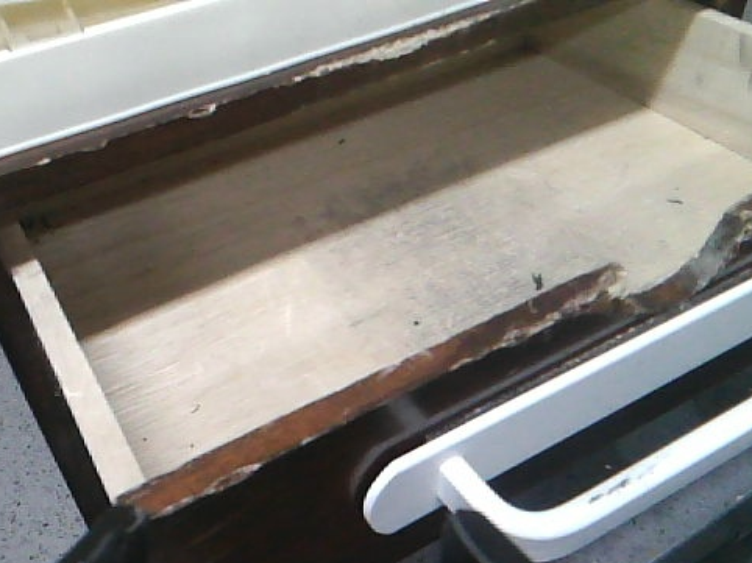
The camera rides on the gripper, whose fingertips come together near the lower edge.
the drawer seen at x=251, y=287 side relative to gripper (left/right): left
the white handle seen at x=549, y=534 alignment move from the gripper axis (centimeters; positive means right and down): [6.1, 3.3]
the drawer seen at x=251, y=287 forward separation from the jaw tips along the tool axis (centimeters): 20.7
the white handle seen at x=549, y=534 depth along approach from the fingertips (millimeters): 54
